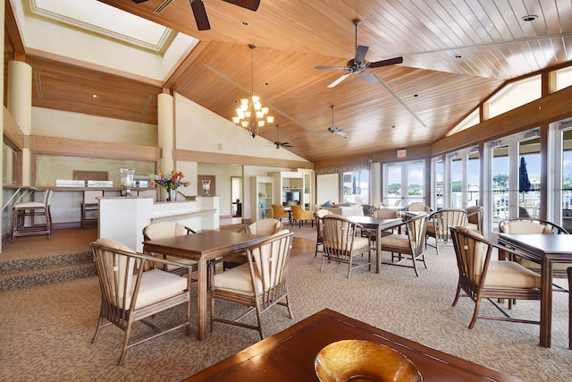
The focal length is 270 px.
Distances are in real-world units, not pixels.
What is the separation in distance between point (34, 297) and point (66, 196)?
478cm

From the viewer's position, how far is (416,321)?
8.20 ft

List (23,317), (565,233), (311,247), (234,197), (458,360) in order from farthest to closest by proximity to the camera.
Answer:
(234,197)
(311,247)
(565,233)
(23,317)
(458,360)

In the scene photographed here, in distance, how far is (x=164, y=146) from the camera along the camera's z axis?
25.8 feet

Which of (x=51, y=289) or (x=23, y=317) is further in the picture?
(x=51, y=289)

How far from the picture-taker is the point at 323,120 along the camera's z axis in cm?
772

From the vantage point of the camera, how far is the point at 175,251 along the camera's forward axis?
7.49ft

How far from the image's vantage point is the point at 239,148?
9570 millimetres

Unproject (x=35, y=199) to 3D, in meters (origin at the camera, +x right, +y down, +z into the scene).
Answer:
(-5.76, 0.21, 6.29)

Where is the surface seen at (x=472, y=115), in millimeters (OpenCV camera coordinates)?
(4492, -1810, 6598)

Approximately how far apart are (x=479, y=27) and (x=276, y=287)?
12.2 ft

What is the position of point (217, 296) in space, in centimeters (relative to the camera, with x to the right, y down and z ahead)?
(-57, 87, 227)

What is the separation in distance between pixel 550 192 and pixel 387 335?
200 inches

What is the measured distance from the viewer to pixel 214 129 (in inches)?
355

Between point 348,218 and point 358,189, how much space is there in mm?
6720

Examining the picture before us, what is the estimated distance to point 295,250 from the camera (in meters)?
5.58

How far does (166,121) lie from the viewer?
25.8ft

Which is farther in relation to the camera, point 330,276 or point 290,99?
point 290,99

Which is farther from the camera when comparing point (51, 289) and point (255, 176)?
point (255, 176)

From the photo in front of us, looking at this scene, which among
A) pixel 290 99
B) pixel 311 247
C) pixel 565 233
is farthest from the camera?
pixel 290 99

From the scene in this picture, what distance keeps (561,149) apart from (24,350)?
23.1 ft

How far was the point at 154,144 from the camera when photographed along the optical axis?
913 centimetres

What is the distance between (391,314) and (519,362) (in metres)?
0.96
